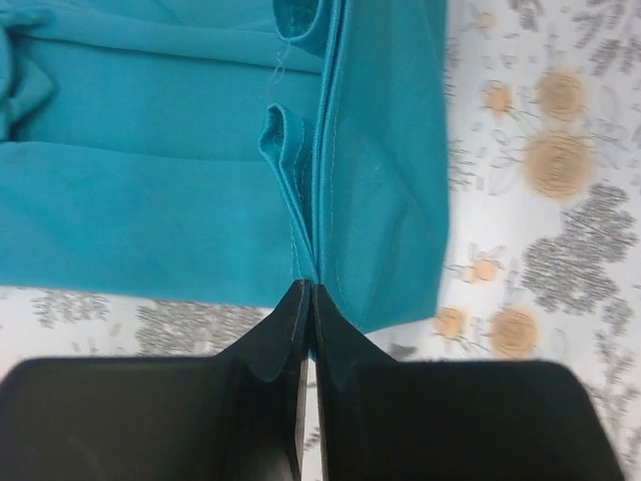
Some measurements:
Q: How far into the scene is the spot at <475, 315>, counting from the camera?
A: approximately 23.8 centimeters
Q: Between the spot at <353, 180> and the spot at <240, 310>, which is at greater depth?
A: the spot at <240, 310>
Q: quick check: the spot at <197, 78> or the spot at <170, 394> closer to cam?
A: the spot at <170, 394>
